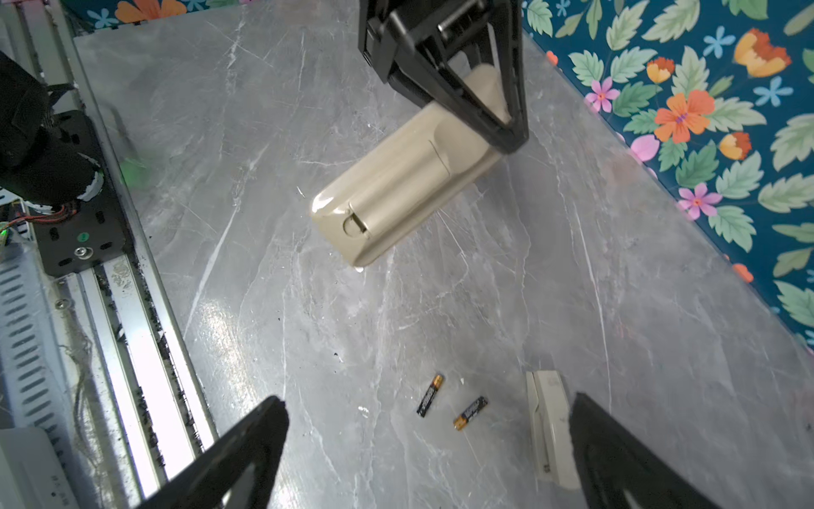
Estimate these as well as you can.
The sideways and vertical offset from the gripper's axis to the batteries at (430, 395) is 0.8 centimetres to the right and 19.2 centimetres down.
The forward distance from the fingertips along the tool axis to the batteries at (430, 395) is 14.8 centimetres.
